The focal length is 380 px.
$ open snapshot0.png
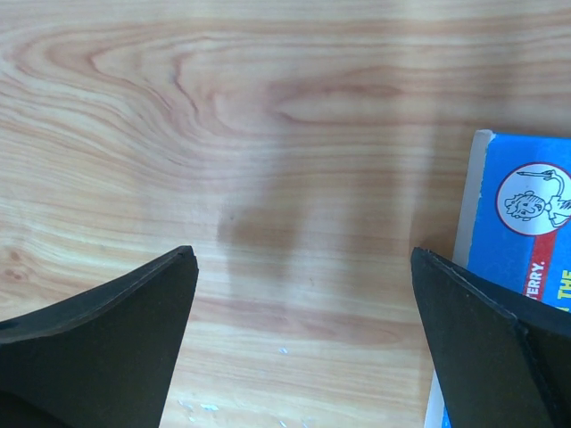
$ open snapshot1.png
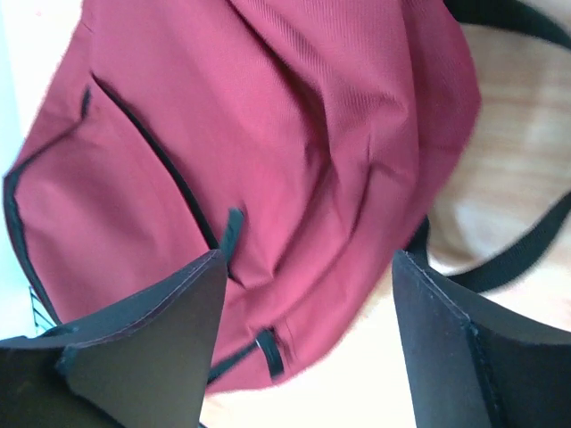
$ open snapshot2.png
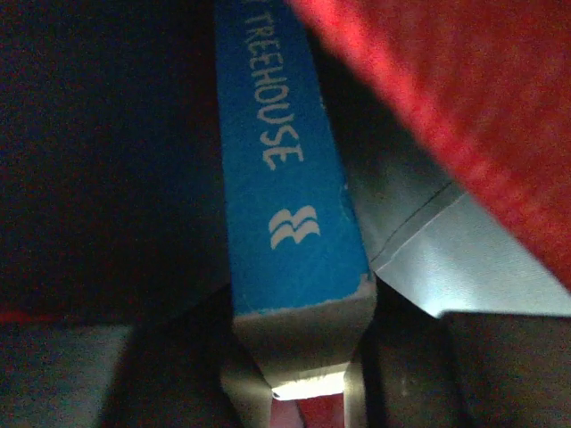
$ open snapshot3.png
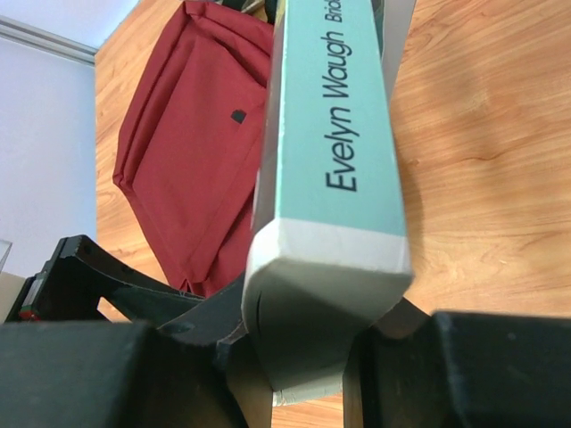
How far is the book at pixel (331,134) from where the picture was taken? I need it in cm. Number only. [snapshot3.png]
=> 7.0
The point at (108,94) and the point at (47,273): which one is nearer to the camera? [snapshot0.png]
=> point at (108,94)
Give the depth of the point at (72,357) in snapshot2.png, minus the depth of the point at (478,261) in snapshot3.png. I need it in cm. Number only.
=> -23.3
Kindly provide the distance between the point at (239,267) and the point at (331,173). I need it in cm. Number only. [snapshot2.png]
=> 2.8
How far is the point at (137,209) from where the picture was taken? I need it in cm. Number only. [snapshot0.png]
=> 17.7
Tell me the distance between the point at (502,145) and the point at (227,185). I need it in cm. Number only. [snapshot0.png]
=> 10.4
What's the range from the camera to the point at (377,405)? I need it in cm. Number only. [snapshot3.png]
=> 6.3
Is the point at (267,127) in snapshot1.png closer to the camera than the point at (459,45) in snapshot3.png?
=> Yes.
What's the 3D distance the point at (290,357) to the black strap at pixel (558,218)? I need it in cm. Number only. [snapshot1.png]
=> 17.7
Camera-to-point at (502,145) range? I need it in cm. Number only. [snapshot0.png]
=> 11.8
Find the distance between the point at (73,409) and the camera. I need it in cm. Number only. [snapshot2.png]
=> 4.0
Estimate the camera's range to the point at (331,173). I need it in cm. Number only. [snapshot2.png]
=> 8.4
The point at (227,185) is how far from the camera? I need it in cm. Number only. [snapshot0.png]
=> 16.3
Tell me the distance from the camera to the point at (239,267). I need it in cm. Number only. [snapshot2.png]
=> 7.8
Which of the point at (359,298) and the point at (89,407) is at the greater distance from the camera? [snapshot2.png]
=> point at (359,298)
